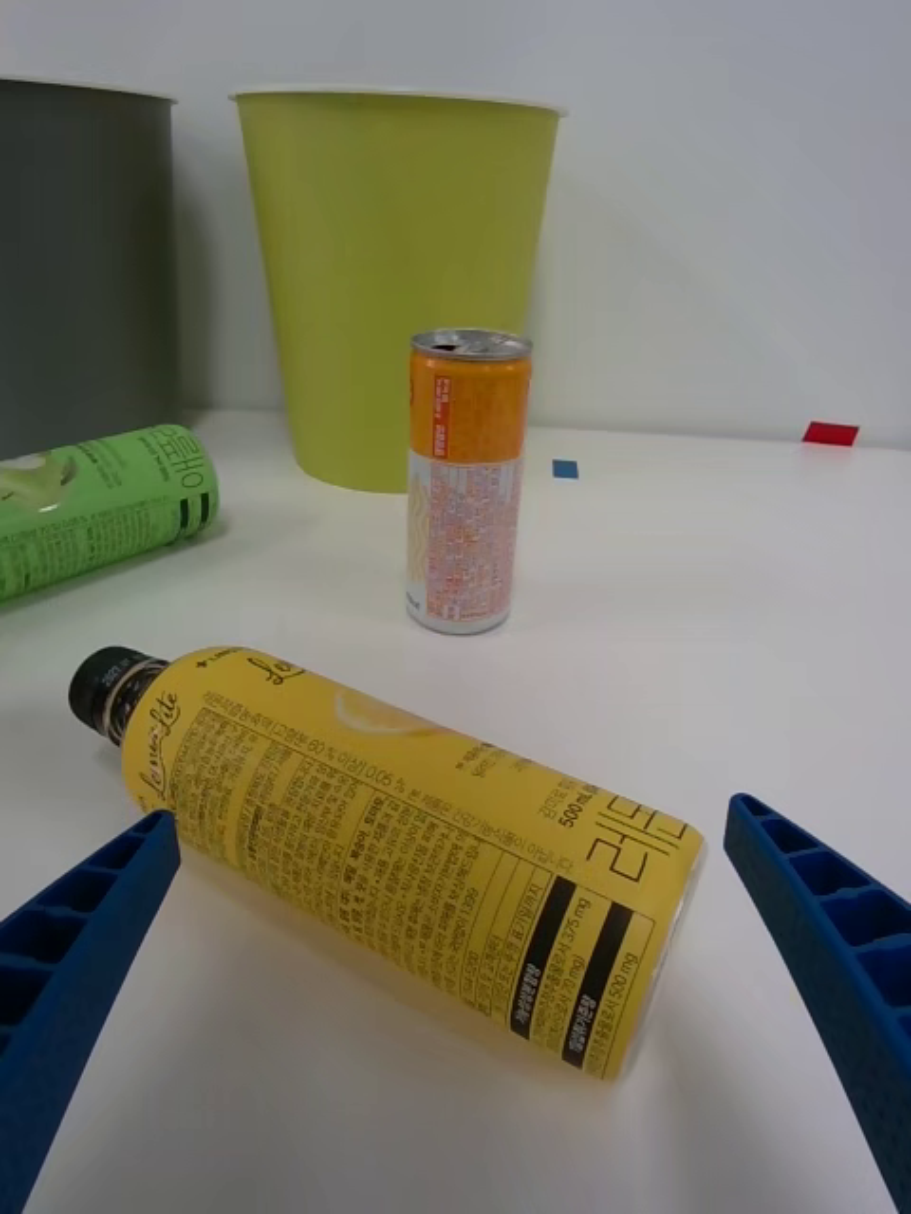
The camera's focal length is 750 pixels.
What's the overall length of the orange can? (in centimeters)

~13.8 centimetres

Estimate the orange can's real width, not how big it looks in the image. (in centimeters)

~5.0 centimetres

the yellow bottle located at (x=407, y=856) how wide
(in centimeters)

~5.9 centimetres

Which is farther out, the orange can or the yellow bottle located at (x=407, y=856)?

the orange can

